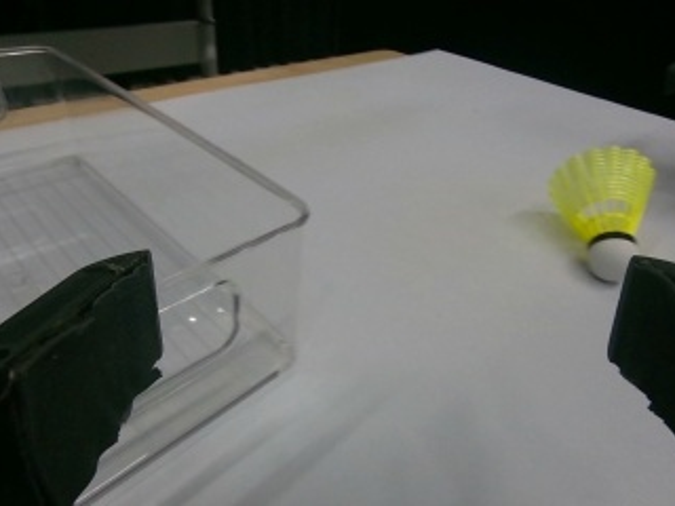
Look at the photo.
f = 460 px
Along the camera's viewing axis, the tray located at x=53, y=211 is 27.4 centimeters out.
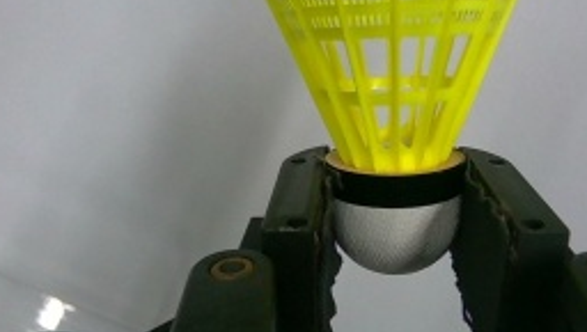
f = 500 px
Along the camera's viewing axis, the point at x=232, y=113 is 23.8 centimeters out.
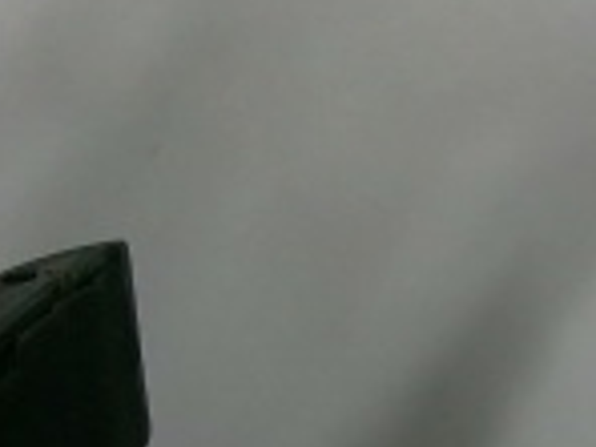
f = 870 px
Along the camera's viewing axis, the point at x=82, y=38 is 18.8 centimeters out.
